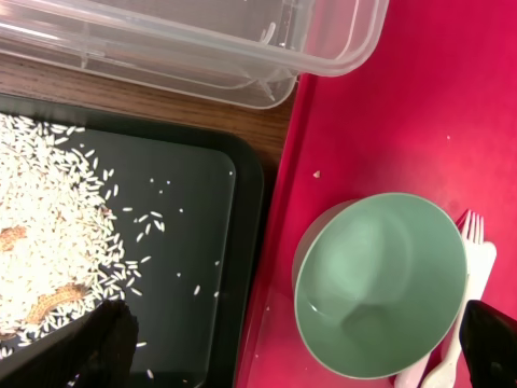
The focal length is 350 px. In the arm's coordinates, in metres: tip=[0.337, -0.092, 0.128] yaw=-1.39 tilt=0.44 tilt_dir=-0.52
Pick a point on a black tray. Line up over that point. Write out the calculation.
Black tray: at (204, 160)
Where the gripper would land: (237, 226)
Gap right in the image ≈ -0.018 m
Gap up in the image ≈ 0.040 m
Image right, in the arm's axes = (cos(yaw), sin(yaw)) = (cos(-1.39), sin(-1.39)) = (0.180, -0.984)
Image up, in the arm's axes = (-sin(yaw), cos(yaw)) = (0.984, 0.180)
Move = gap right * image right + gap up * image up = -0.018 * (0.180, -0.984) + 0.040 * (0.984, 0.180) = (0.036, 0.025) m
Goal = tip + move = (0.337, -0.092) + (0.036, 0.025) = (0.373, -0.067) m
Length of the move = sqrt(0.036^2 + 0.025^2) = 0.044 m
Already lined up (within 0.02 m)? 0.044 >= 0.02, so no
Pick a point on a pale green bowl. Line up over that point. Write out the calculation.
Pale green bowl: at (380, 275)
Where the gripper would land: (237, 226)
Gap right in the image ≈ 0.108 m
Gap up in the image ≈ -0.046 m
Image right, in the arm's axes = (cos(yaw), sin(yaw)) = (cos(-1.39), sin(-1.39)) = (0.180, -0.984)
Image up, in the arm's axes = (-sin(yaw), cos(yaw)) = (0.984, 0.180)
Move = gap right * image right + gap up * image up = 0.108 * (0.180, -0.984) + (-0.046) * (0.984, 0.180) = (-0.026, -0.115) m
Goal = tip + move = (0.337, -0.092) + (-0.026, -0.115) = (0.311, -0.207) m
Length of the move = sqrt((-0.026)^2 + (-0.115)^2) = 0.118 m
Already lined up (within 0.02 m)? 0.118 >= 0.02, so no
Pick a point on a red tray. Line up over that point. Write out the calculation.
Red tray: at (476, 122)
Where the gripper would land: (237, 226)
Gap right in the image ≈ 0.186 m
Gap up in the image ≈ 0.070 m
Image right, in the arm's axes = (cos(yaw), sin(yaw)) = (cos(-1.39), sin(-1.39)) = (0.180, -0.984)
Image up, in the arm's axes = (-sin(yaw), cos(yaw)) = (0.984, 0.180)
Move = gap right * image right + gap up * image up = 0.186 * (0.180, -0.984) + 0.070 * (0.984, 0.180) = (0.102, -0.170) m
Goal = tip + move = (0.337, -0.092) + (0.102, -0.170) = (0.439, -0.262) m
Length of the move = sqrt(0.102^2 + (-0.170)^2) = 0.198 m
Already lined up (within 0.02 m)? 0.198 >= 0.02, so no
